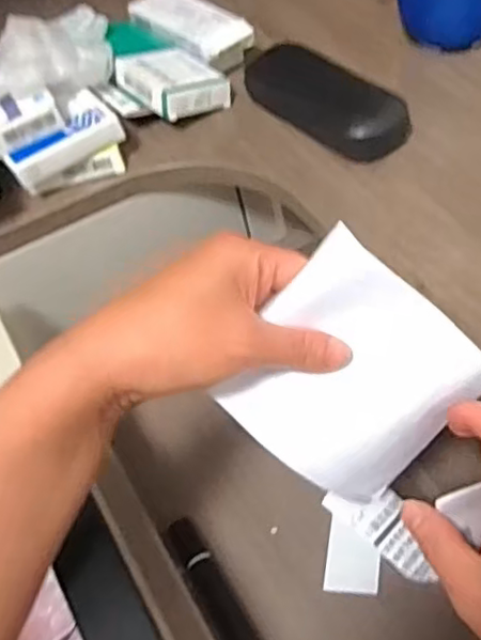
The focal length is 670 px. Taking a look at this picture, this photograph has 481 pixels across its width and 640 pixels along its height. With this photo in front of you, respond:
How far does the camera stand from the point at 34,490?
0.998 ft

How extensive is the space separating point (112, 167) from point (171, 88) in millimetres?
74

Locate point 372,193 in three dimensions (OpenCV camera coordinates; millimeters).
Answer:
(95, -88, 478)

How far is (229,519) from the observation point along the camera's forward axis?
1.656ft

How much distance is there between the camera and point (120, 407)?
0.313 m

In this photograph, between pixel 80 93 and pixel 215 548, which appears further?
pixel 80 93

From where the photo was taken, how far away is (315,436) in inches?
13.16

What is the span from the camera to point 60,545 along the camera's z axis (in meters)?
0.332

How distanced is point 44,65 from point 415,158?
26.8 cm

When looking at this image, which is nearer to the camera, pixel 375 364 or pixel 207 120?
pixel 375 364

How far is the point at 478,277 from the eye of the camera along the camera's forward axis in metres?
0.402

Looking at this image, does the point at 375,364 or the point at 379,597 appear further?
the point at 379,597

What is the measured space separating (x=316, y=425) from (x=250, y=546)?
0.195 metres

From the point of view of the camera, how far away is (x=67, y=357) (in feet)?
0.962

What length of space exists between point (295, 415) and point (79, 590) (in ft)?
0.475

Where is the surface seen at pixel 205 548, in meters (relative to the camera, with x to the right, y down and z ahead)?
(-0.024, 0.168, 0.488)

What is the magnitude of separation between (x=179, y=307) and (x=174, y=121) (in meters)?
0.290

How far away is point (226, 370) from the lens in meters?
0.305

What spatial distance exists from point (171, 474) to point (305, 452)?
222 mm

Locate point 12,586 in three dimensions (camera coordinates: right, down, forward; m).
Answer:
(-0.100, 0.120, 0.310)

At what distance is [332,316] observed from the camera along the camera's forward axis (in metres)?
0.320

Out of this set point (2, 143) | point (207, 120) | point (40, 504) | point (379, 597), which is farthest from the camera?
point (207, 120)

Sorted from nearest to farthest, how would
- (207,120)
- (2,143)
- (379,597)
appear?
(379,597), (2,143), (207,120)
